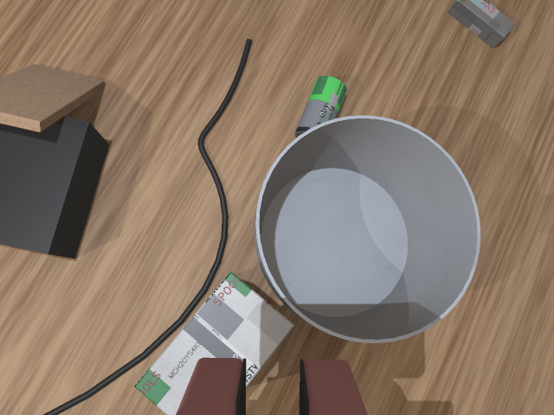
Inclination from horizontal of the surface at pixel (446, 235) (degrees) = 87
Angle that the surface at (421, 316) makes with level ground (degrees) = 89
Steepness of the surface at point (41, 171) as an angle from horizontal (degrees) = 0
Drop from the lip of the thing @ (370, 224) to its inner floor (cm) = 9
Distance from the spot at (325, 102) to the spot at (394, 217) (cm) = 11
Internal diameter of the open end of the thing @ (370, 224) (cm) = 13
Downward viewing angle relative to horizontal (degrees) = 78
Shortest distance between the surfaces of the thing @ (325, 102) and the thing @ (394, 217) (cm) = 1
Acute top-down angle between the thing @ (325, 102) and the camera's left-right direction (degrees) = 69
